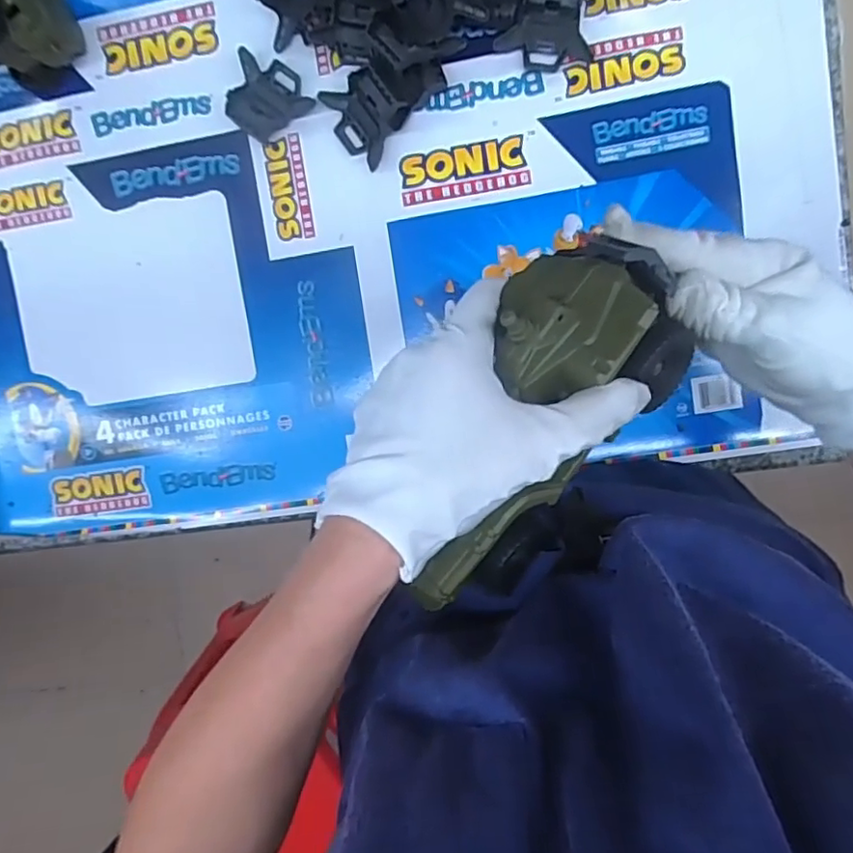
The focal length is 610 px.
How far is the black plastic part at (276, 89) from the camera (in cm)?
46.7
